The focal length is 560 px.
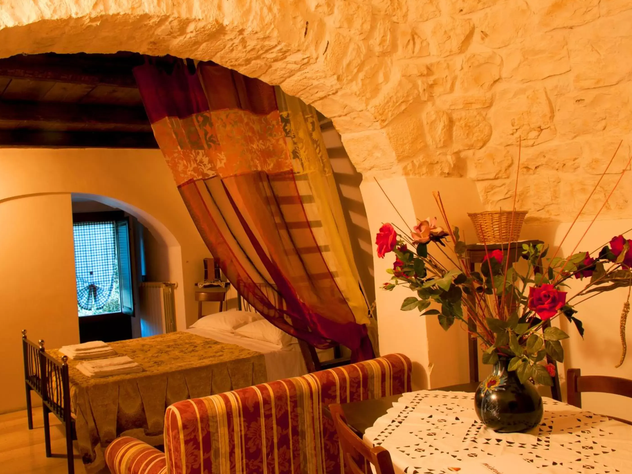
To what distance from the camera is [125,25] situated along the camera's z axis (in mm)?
1807

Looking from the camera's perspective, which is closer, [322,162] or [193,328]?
[322,162]

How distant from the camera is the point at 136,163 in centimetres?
570

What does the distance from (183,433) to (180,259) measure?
4374 millimetres

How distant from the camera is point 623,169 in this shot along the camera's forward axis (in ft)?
6.97

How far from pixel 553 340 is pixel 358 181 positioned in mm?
2245

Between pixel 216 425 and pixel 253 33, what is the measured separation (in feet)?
4.47

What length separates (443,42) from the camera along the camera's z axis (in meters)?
2.36

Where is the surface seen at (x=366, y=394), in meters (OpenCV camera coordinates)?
(0.20, 0.62, 2.19)

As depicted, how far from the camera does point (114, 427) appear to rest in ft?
11.3

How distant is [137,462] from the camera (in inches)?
85.6

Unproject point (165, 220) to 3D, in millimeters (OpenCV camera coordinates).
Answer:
(-1597, -170, 5867)

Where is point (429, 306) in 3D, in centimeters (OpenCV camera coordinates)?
(43, 26, 212)

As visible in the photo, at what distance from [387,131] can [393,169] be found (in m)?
0.17

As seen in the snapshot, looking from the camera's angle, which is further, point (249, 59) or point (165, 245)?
point (165, 245)

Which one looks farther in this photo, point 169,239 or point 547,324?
point 169,239

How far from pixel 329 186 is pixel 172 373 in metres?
1.70

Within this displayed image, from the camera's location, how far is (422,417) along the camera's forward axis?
1748mm

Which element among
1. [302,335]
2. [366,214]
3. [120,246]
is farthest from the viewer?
[120,246]

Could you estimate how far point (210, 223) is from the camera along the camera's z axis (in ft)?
8.31

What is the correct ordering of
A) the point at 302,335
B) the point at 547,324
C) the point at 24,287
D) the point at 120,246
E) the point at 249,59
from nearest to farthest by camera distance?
1. the point at 547,324
2. the point at 249,59
3. the point at 302,335
4. the point at 24,287
5. the point at 120,246

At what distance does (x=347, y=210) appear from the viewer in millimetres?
3803

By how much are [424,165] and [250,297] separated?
986 millimetres
